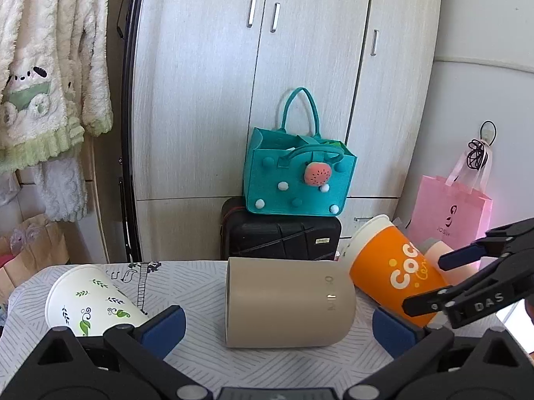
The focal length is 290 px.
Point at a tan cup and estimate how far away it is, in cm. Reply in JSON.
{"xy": [279, 303], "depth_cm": 21.3}
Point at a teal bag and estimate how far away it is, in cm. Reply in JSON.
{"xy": [295, 175], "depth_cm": 76.5}
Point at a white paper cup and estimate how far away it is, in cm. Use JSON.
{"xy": [84, 301], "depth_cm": 18.0}
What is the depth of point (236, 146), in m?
0.873
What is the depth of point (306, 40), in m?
0.747
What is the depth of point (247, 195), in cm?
78.8
